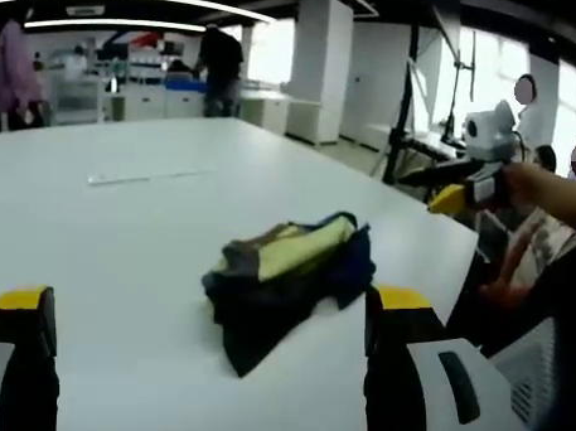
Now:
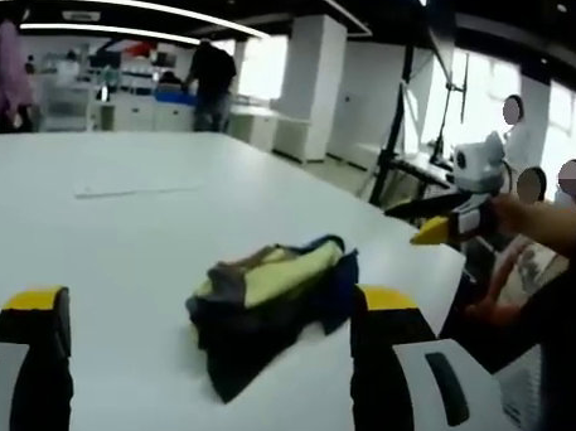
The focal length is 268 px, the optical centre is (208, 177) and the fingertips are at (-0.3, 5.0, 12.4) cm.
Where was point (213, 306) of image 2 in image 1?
[228, 281]
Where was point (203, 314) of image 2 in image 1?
[219, 289]
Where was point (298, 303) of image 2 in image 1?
[311, 276]
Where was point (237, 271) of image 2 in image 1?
[251, 248]
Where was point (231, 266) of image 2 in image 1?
[245, 243]
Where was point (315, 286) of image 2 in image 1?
[328, 260]
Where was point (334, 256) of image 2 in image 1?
[346, 231]
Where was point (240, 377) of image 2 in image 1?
[255, 351]
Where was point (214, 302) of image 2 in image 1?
[229, 276]
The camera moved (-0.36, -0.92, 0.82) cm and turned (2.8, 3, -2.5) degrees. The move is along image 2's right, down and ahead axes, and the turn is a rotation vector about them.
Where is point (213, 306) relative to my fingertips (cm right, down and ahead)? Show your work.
Same point in image 1: (228, 281)
Lens distortion: small
Without the rotation = (228, 281) rotated by (-2.8, -3, 2.5) degrees = (209, 297)
Disparity in y = 297 - 306 = -9 px, too small to triangulate
Depth by eye ~ 22.4 cm
Right of the camera ~ 0.5 cm
Down from the camera ~ 11.8 cm
From the fingertips = (right, down, depth) - fingertips = (0.5, 11.8, 22.4) - (-0.3, 5.0, 12.4) = (0.8, 6.8, 10.0) cm
Would closing now pinch that exact spot? no
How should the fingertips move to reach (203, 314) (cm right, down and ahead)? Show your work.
Same point in image 1: (219, 289)
Lens distortion: too large to triangulate
Depth by eye ~ 22.0 cm
Right of the camera ~ -0.5 cm
Down from the camera ~ 12.4 cm
From the fingertips = (right, down, depth) - fingertips = (-0.5, 12.4, 22.0) - (-0.3, 5.0, 12.4) = (-0.2, 7.4, 9.6) cm
Would closing now pinch that exact spot? no
